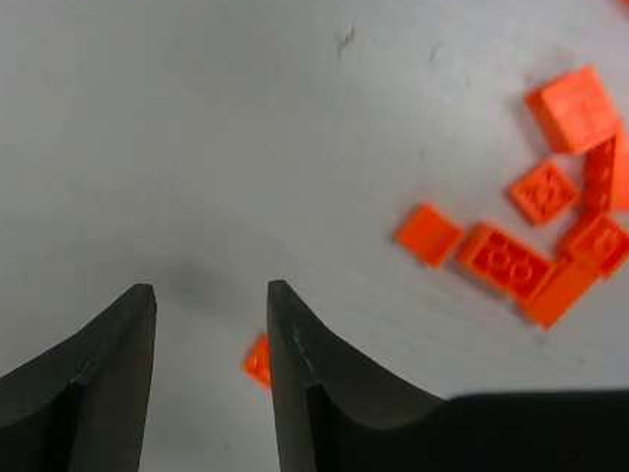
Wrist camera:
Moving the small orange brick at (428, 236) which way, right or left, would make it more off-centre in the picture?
Right.
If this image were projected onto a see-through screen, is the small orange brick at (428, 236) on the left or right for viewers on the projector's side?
Right.
